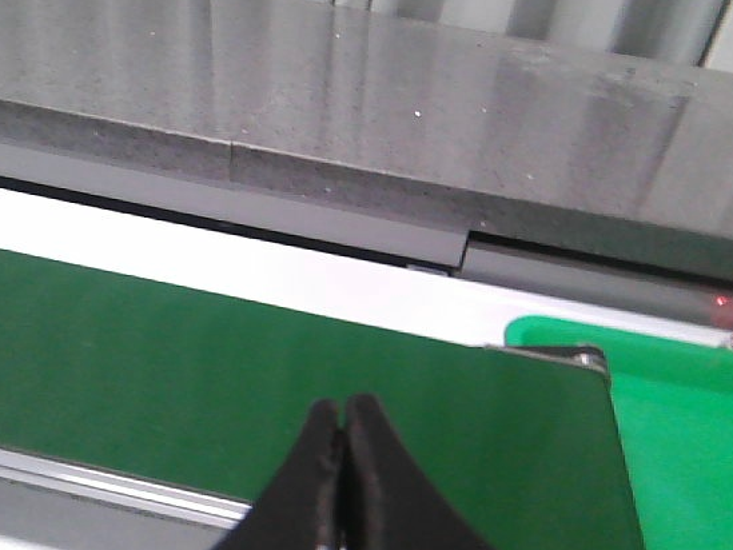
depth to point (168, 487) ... 11.9 in.
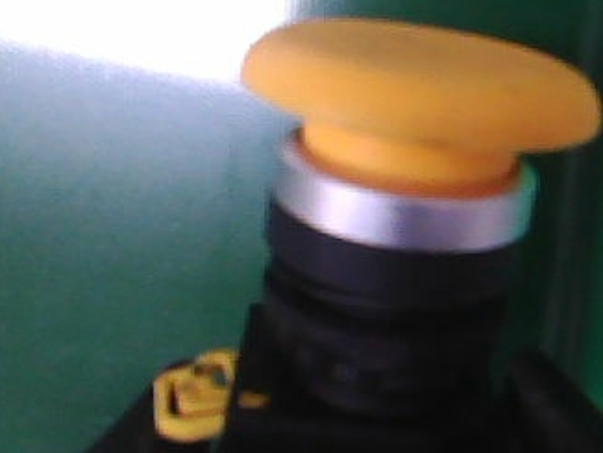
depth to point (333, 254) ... 3.7 in.
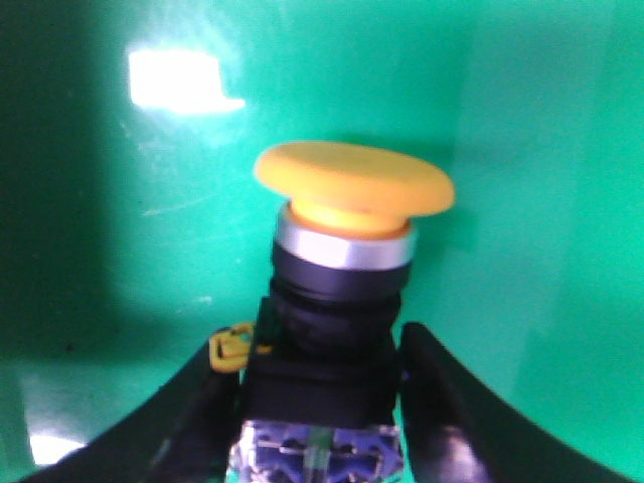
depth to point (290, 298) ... 3.8 in.
